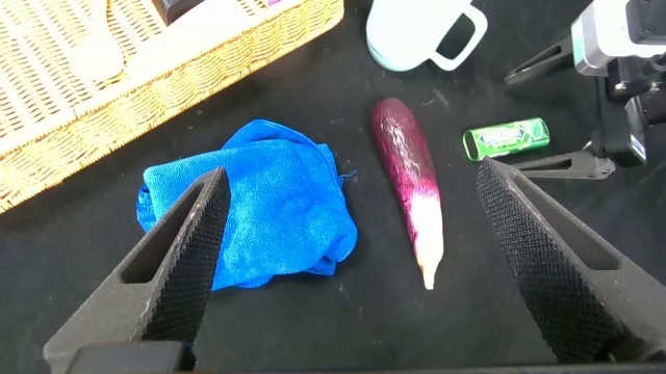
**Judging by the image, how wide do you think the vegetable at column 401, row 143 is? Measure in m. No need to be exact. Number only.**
0.03

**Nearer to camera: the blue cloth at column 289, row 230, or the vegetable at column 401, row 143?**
blue cloth

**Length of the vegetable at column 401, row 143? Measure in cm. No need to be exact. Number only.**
15

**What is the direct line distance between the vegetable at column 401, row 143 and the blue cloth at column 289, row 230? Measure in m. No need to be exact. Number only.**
0.12

